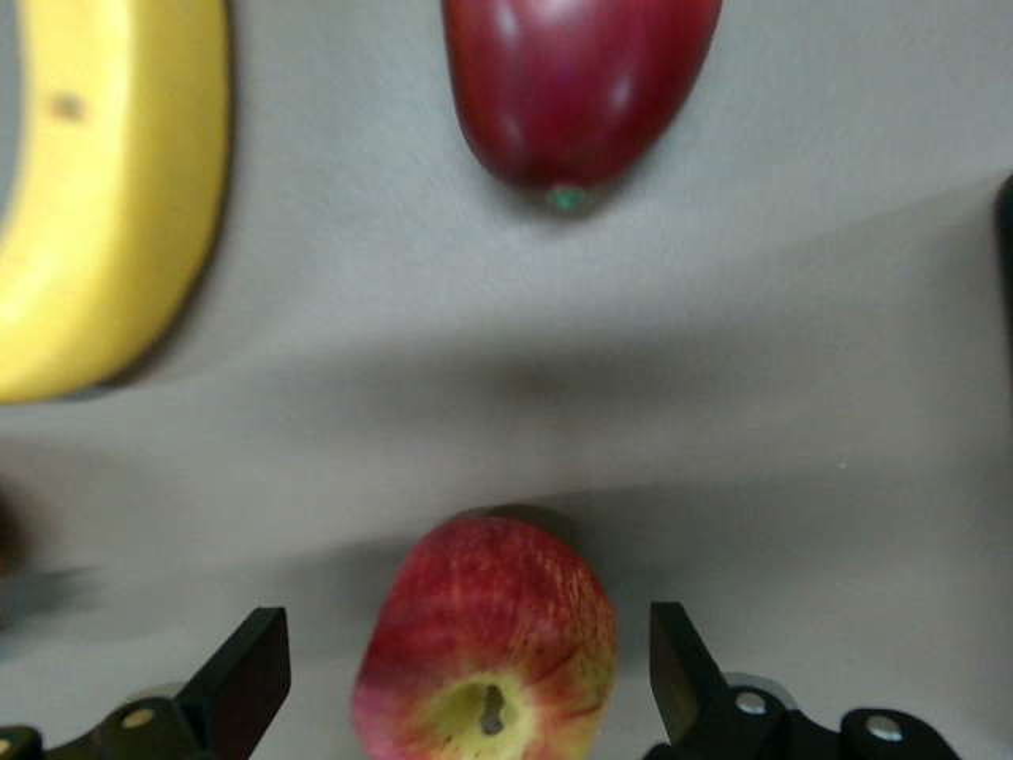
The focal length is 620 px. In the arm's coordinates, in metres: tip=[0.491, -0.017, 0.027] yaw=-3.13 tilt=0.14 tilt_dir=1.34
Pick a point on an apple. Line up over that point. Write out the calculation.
Apple: pixel (483, 649)
Where the gripper would land: (472, 618)
Offset right in the image ≈ 0.005 m
Offset up in the image ≈ 0.007 m, ignoring height (the point only appears below the landing spot because of the viewpoint)
Image right, in the arm's axes = (cos(yaw), sin(yaw)) = (cos(-3.13), sin(-3.13)) = (-1.000, -0.012)
Image up, in the arm's axes = (-sin(yaw), cos(yaw)) = (0.012, -1.000)
Move = offset right × image right + offset up × image up = 0.005 × (-1.000, -0.012) + 0.007 × (0.012, -1.000) = (-0.005, -0.007) m
Goal = tip + move = (0.491, -0.017) + (-0.005, -0.007) = (0.486, -0.024) m
Length of the move = √((-0.005)² + (-0.007)²) = 0.009 m
Lined up already (within 0.02 m)? 0.009 < 0.02, so yes
